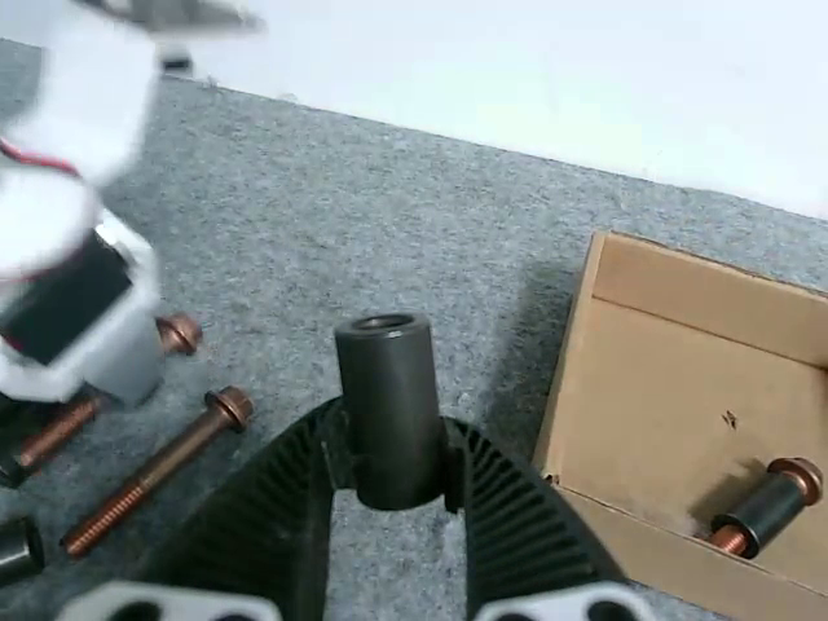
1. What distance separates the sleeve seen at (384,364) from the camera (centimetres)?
10.3
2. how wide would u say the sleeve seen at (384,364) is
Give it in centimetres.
1.7
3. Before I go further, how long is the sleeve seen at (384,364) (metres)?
0.037
